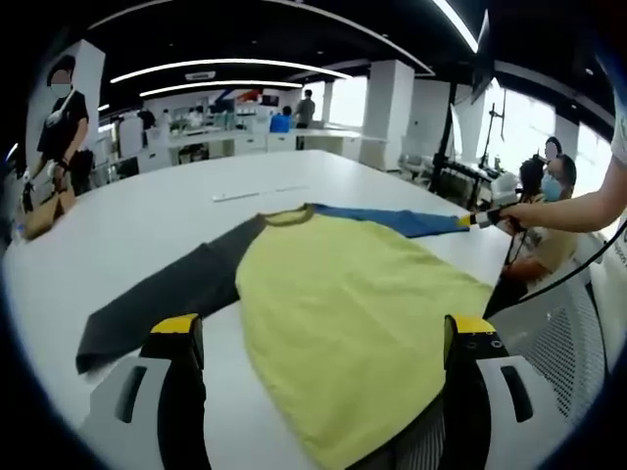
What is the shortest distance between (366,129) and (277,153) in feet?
11.107

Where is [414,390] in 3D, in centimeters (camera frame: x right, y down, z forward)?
(9.9, 16.7, 15.7)

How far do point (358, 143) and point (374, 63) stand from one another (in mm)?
2118

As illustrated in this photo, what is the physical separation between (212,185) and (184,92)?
638.8cm

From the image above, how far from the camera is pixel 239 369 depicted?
17.2 cm

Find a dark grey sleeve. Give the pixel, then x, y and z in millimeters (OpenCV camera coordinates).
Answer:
(167,294), at (-217, 87, 223)

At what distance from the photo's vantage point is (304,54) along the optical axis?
135.49 inches

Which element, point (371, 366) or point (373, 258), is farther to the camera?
point (373, 258)

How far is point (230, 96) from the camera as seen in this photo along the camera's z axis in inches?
186.51

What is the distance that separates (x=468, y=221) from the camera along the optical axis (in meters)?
0.440

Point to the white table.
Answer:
[118, 235]

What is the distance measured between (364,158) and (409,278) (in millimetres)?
3799

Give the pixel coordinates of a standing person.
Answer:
[60,127]

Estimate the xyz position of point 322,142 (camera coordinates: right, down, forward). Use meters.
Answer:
(0.015, -1.424, 3.094)

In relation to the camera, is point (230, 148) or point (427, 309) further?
point (230, 148)

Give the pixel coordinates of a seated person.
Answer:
[554, 196]

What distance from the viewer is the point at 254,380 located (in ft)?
0.542

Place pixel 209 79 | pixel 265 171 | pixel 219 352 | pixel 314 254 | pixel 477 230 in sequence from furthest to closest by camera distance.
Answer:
1. pixel 209 79
2. pixel 265 171
3. pixel 477 230
4. pixel 314 254
5. pixel 219 352

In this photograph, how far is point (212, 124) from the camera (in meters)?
4.633

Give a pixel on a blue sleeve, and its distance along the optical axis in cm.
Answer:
[402, 220], 48.1 cm

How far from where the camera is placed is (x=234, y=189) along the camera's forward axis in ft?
1.897

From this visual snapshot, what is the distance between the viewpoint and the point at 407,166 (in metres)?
3.026
